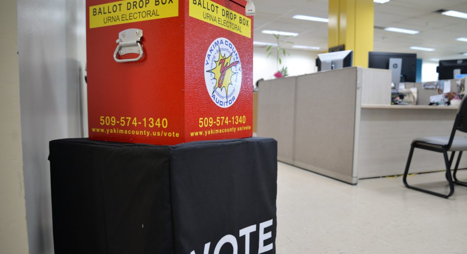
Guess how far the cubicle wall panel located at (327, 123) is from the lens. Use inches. Close to 137.0 inches.
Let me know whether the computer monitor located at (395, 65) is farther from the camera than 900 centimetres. No
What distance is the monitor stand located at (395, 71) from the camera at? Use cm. 392.2 centimetres, roughly.
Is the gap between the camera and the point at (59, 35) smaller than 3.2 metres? Yes
